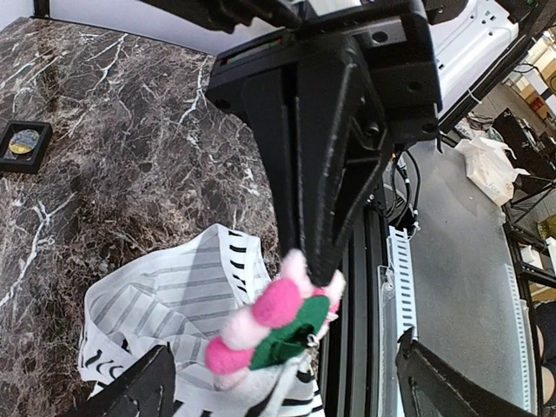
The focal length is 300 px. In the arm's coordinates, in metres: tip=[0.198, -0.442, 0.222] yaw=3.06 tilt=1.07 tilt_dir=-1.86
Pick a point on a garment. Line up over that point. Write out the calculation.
Garment: at (172, 297)
Where the gripper would land: (276, 365)
Gap right in the image: about -0.041 m
Gap up in the image: about 0.075 m
Image right, in the arm's axes = (cos(yaw), sin(yaw)) = (cos(3.06), sin(3.06)) = (-0.997, 0.082)
Image up, in the arm's axes = (-sin(yaw), cos(yaw)) = (-0.082, -0.997)
Move = gap right * image right + gap up * image up = -0.041 * (-0.997, 0.082) + 0.075 * (-0.082, -0.997) = (0.035, -0.078) m
Goal = tip + move = (0.198, -0.442) + (0.035, -0.078) = (0.233, -0.520) m
Distance to move = sqrt(0.035^2 + (-0.078)^2) = 0.085 m
Already lined up (within 0.02 m)? 0.085 >= 0.02, so no
